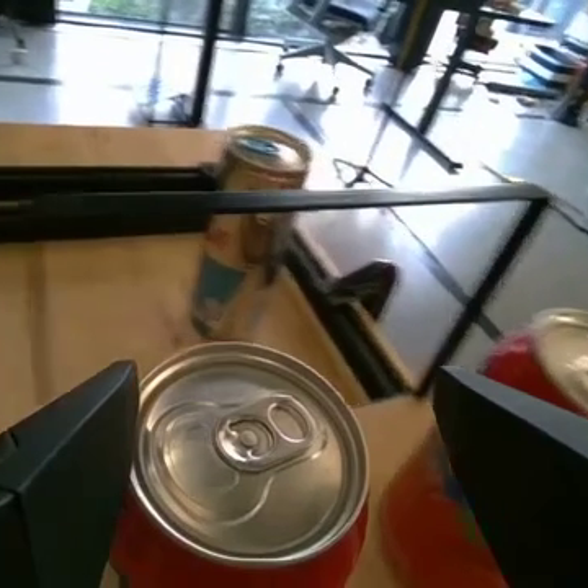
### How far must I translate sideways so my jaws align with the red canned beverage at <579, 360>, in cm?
8.9 right

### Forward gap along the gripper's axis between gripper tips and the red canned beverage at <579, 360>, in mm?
46

